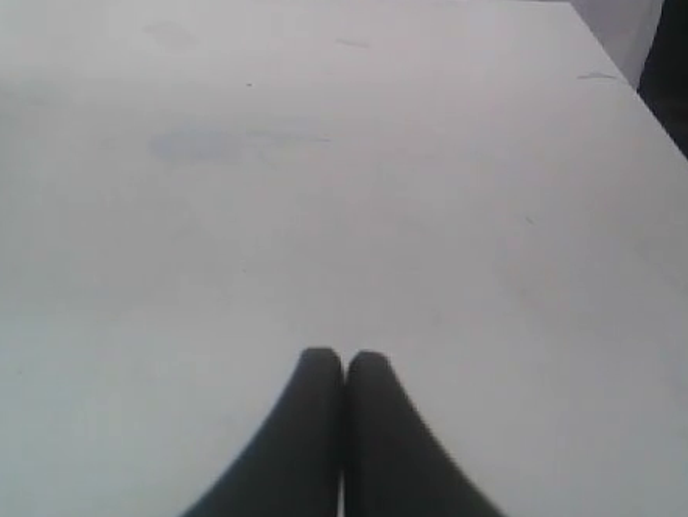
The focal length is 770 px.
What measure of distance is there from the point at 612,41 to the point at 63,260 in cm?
62.3

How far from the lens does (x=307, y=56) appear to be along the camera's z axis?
57.6cm

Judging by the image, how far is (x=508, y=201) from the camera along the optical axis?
436 millimetres

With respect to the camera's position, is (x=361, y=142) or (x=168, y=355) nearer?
(x=168, y=355)

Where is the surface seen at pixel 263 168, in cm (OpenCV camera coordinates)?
(-4.8, -5.3, 45.3)

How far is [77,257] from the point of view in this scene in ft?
1.26

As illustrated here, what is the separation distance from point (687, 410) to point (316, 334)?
15.8 cm

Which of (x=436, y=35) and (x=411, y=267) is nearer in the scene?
(x=411, y=267)

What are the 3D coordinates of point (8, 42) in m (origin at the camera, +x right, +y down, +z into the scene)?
(-0.255, -0.164, 0.577)

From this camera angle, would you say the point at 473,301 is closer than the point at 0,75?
Yes

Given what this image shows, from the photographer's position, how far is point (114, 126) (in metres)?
0.48

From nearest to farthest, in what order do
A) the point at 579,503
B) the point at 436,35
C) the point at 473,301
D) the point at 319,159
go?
the point at 579,503, the point at 473,301, the point at 319,159, the point at 436,35

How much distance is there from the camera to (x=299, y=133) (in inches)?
19.18

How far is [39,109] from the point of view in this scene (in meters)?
0.50

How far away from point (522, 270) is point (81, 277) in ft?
0.71

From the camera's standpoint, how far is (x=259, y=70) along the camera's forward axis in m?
0.56

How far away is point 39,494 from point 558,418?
0.20 metres

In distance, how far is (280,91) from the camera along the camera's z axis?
532 millimetres

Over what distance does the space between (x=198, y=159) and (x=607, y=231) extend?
238mm

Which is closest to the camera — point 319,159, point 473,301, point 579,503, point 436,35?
point 579,503

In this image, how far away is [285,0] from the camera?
668mm

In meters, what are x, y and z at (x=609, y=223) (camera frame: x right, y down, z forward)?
(0.146, -0.019, 0.423)

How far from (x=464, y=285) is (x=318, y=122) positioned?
177mm
